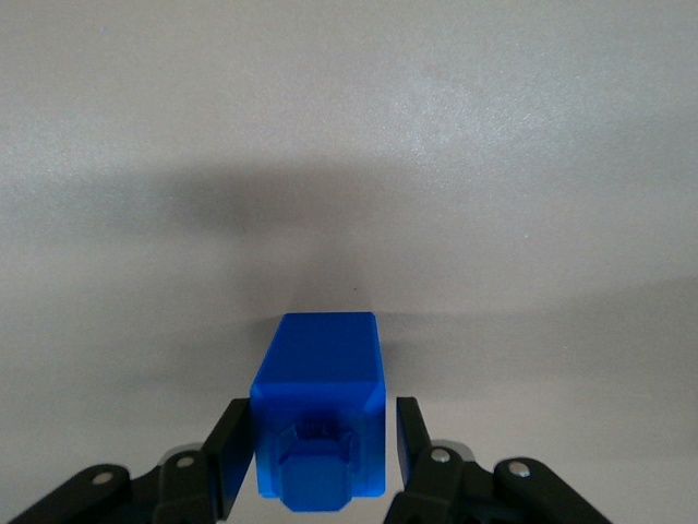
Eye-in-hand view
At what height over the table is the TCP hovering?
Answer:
0.058 m
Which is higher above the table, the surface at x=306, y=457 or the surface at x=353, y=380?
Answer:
the surface at x=306, y=457
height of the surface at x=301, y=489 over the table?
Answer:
0.086 m
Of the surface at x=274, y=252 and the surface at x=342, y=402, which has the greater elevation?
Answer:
the surface at x=342, y=402
